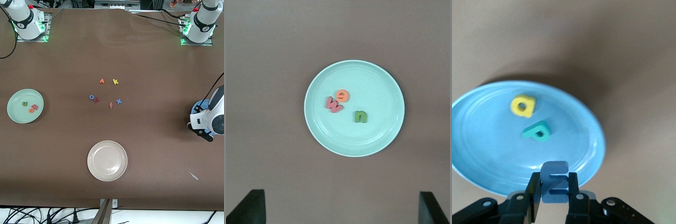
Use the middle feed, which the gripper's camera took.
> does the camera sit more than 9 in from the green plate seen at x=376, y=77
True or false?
true
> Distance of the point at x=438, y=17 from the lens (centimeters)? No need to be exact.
approximately 47 cm
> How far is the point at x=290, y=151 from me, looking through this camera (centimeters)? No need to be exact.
approximately 59 cm
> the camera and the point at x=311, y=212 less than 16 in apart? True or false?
false
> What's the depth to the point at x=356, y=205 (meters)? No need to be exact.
approximately 0.60 m
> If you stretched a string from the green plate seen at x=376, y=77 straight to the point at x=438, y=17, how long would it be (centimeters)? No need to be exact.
approximately 16 cm
